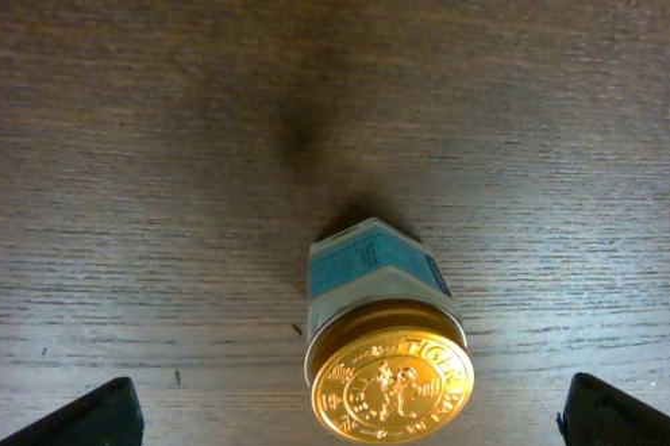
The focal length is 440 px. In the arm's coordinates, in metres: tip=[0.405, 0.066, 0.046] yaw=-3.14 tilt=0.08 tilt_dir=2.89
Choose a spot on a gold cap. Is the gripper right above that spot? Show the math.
Gold cap: pixel (392, 383)
Spot straight below the gripper: (350, 388)
Offset right in the picture ≈ 0.009 m
Offset up in the picture ≈ 0.001 m
Picture right, in the arm's axes = (cos(yaw), sin(yaw)) = (cos(-3.14), sin(-3.14)) = (-1.000, -0.002)
Picture up, in the arm's axes = (-sin(yaw), cos(yaw)) = (0.002, -1.000)
Move = offset right × picture right + offset up × picture up = 0.009 × (-1.000, -0.002) + 0.001 × (0.002, -1.000) = (-0.009, -0.001) m
Target = tip + move = (0.405, 0.066) + (-0.009, -0.001) = (0.396, 0.065) m
Length of the move = √((-0.009)² + (-0.001)²) = 0.009 m
Lined up (within 0.02 m)? 0.009 < 0.02, so yes
